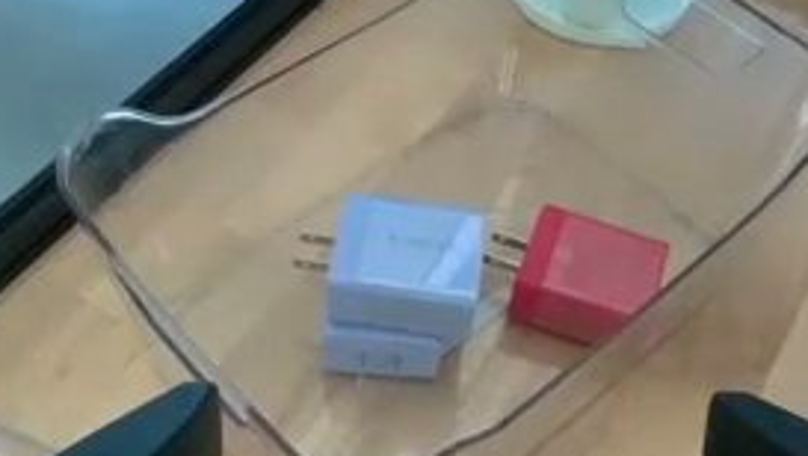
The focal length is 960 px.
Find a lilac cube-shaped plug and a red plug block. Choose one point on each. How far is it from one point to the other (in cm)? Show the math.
Lilac cube-shaped plug: pixel (406, 282), depth ≈ 35.4 cm
Red plug block: pixel (590, 273), depth ≈ 38.7 cm
Offset in the image plane ≈ 7.5 cm
Depth offset = 38.7 − 35.4 = 3.3 cm
Distance = √(offset in the image plane² + depth offset²) = √(7.5² + 3.3²) = 8.2 cm
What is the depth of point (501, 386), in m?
0.39
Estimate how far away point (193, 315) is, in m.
0.41
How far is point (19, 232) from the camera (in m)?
0.41
